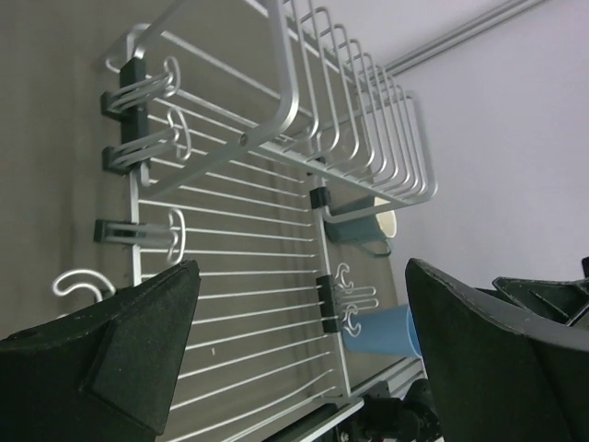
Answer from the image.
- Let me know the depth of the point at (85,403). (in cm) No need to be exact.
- 7 cm
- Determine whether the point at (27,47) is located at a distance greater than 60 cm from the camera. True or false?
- False
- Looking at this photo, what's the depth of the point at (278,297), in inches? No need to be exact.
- 21 in
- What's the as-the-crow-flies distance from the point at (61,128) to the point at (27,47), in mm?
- 79 mm
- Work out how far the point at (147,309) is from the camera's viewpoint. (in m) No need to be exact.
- 0.10 m
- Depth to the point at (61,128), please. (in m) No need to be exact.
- 0.34 m
